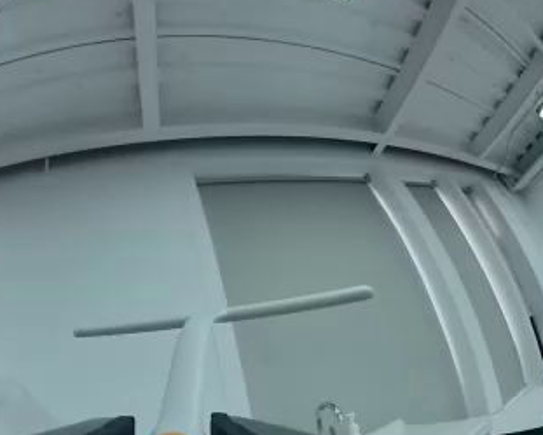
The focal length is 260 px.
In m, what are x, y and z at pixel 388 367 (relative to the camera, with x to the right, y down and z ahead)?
(0.719, 0.793, 1.395)

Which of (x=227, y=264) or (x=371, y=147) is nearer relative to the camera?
(x=227, y=264)

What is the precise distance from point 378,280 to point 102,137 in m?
1.934

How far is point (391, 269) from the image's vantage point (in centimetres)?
187.9

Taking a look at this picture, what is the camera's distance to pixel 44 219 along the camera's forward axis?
107.2 centimetres

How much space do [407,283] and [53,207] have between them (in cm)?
231.2

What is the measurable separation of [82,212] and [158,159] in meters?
0.599

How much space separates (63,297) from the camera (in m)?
0.862

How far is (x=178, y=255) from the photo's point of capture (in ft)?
3.927

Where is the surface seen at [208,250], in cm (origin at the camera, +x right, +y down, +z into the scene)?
(-30.0, 15.7, 126.9)

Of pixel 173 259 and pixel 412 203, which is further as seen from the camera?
pixel 412 203

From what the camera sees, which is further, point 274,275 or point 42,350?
point 274,275

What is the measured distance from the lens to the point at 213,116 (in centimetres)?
174.4

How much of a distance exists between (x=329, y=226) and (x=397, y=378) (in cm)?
103.3

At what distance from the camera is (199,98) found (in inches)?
66.32

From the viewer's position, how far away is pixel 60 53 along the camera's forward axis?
1068 mm

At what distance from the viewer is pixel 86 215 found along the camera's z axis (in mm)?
1170
